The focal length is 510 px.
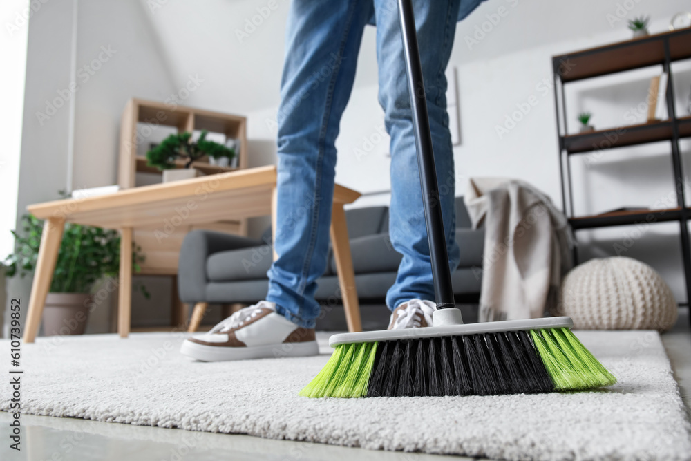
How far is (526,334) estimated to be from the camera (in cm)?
47

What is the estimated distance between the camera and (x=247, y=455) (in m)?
0.33

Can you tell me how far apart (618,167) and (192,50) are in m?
2.95

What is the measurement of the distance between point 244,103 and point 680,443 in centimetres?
385

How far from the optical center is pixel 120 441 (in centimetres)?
37

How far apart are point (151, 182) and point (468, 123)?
218 cm

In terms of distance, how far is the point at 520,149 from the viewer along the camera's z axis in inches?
110

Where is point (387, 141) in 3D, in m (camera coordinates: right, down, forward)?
(0.26, -0.55, 3.12)

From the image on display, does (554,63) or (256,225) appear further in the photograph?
(256,225)

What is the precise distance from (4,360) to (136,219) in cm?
86

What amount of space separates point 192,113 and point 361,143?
123 cm

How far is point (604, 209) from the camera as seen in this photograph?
2.55 metres

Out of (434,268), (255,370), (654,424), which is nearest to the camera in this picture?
(654,424)

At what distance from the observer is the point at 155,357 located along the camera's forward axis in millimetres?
983

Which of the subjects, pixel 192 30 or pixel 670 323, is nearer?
pixel 670 323

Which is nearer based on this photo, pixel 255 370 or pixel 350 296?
pixel 255 370

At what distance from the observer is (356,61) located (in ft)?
3.31

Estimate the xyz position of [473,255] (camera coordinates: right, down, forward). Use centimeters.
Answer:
(51, 10, 202)

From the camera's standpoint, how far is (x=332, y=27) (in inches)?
37.9

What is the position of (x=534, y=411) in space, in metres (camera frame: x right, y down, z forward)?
(0.14, 0.13, 0.37)

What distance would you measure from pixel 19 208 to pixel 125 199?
70.0 inches

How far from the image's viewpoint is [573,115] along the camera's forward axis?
268 cm

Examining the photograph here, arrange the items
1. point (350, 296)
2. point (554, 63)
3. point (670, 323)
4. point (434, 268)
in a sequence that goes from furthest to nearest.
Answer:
point (554, 63) → point (670, 323) → point (350, 296) → point (434, 268)
